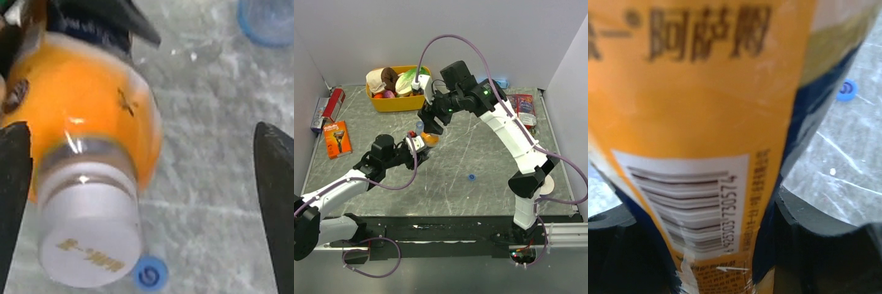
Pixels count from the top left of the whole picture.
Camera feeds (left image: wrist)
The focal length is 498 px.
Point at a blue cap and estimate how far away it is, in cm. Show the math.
Location: (149, 275)
Edges: (143, 290), (158, 259)
Apparent span = sqrt((158 - 143)**2 + (290 - 259)**2) = 34 px
Real span ~ 3.2 cm
Depth = focal length * real span / apparent span = 498 * 3.2 / 34 = 46.9 cm
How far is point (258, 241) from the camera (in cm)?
46.6
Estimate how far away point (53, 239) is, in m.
0.135
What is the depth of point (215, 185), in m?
0.464
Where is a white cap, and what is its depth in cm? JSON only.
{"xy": [86, 235], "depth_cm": 13.6}
